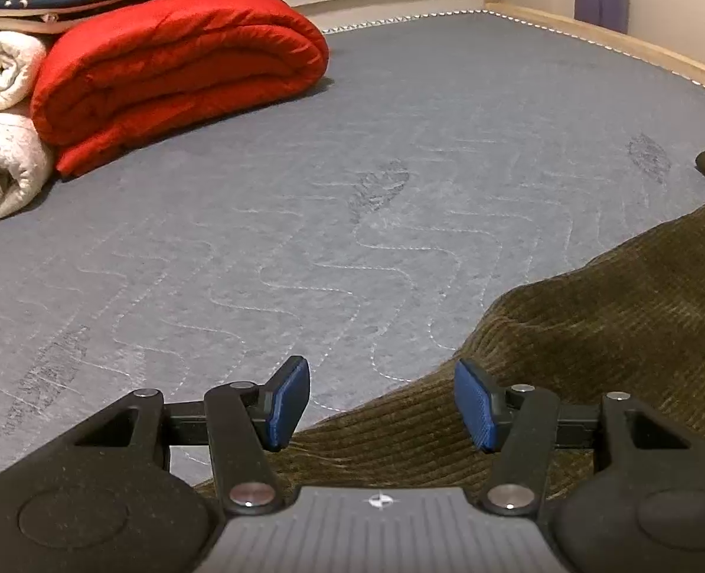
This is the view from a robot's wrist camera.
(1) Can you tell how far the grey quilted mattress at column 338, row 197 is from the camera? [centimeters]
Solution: Approximately 53.1 centimeters.
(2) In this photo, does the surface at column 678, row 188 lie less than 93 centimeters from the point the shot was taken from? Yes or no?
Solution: yes
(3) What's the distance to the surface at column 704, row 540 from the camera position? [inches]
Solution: 1.5 inches from the camera.
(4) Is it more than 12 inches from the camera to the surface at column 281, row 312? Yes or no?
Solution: yes
